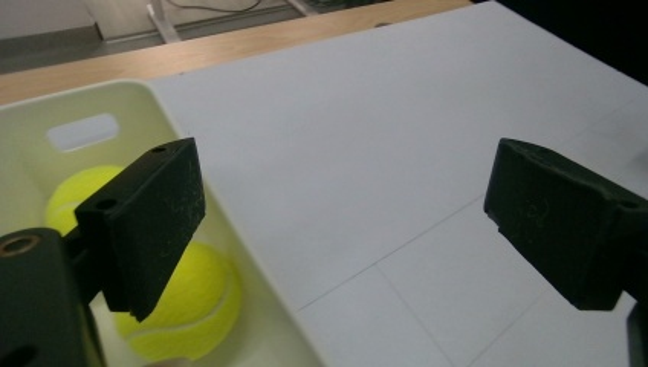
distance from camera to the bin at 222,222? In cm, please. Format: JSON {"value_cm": 17.6}
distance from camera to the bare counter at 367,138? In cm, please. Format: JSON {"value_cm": 34.7}
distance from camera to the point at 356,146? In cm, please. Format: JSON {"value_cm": 33.9}
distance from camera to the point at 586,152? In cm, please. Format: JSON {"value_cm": 38.6}
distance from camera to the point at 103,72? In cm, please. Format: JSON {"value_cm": 39.9}
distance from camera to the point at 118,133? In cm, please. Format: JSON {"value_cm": 23.8}
